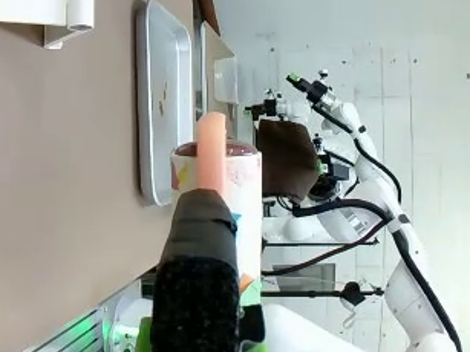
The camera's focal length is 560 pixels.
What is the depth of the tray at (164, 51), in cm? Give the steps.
Physical size ≈ 37.2 cm
Opposite edges: (162, 6), (168, 202)
Apparent size = √((168 − 162)² + (202 − 6)²) = 196 px
Depth = focal length × physical size / apparent size = 560 × 37.2 / 196 = 106.3 cm
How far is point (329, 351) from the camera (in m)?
1.023
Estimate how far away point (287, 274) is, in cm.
272.7
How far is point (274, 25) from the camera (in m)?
3.931
